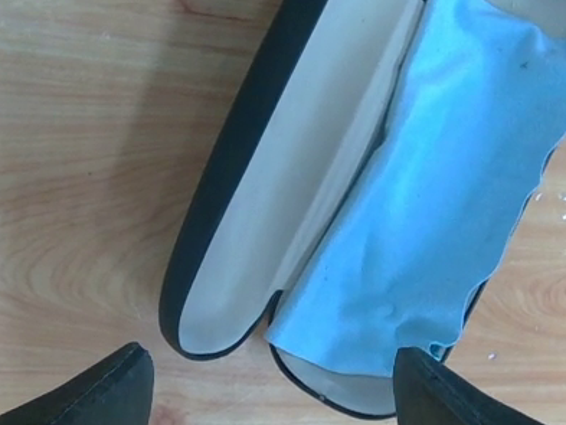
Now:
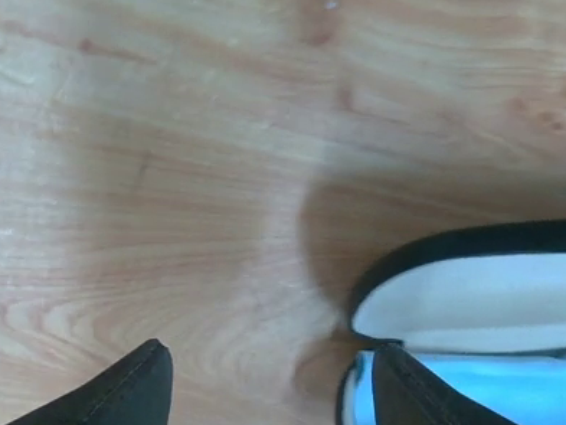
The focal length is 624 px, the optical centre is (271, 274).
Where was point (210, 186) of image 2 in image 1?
[60, 105]
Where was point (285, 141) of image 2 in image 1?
[129, 51]
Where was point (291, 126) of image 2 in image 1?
[132, 34]
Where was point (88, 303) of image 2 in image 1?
out of view
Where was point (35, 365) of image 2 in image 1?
out of view
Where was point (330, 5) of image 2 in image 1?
out of view
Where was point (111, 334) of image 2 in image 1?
out of view
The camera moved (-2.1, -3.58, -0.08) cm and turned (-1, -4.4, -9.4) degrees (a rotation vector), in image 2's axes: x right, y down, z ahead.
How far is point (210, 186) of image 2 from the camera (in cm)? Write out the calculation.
Same point in image 1: (60, 105)
Lens distortion: small
Corrected for the turn = (60, 105) rotated by (1, 4.4, 9.4) degrees = (142, 69)
Parallax in y = 69 − 186 = -117 px
Pixels from centre = 69 − 274 = -205 px
Depth = (focal length × move down − pixels from centre × move ahead) / parallax = (624 × (-3.58) − (-205) × (-0.08)) / (-117) = (-2233.92 − 16.4) / (-117) = -2250.32 / (-117) = 19.2 cm
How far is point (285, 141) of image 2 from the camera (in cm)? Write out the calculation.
Same point in image 1: (129, 51)
Lens distortion: small
Corrected for the turn = (129, 51) rotated by (1, 4.4, 9.4) degrees = (216, 25)
Parallax in y = 25 − 141 = -116 px
Pixels from centre = 25 − 274 = -249 px
Depth = (focal length × move down − pixels from centre × move ahead) / parallax = (624 × (-3.58) − (-249) × (-0.08)) / (-116) = (-2233.92 − 19.92) / (-116) = -2253.84 / (-116) = 19.4 cm
